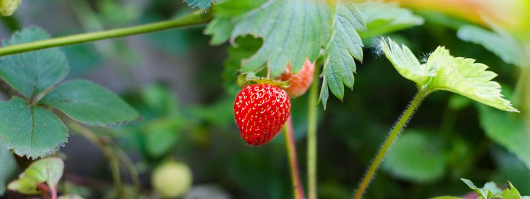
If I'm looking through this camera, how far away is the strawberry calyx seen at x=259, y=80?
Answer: approximately 15.5 centimeters
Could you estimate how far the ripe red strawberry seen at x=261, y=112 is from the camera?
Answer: approximately 15.0 centimeters
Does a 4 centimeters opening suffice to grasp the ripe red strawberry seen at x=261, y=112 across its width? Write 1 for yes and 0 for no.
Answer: 1
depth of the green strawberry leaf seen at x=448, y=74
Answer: approximately 13.7 centimeters
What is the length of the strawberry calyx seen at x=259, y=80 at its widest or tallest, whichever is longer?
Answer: approximately 2.1 centimeters
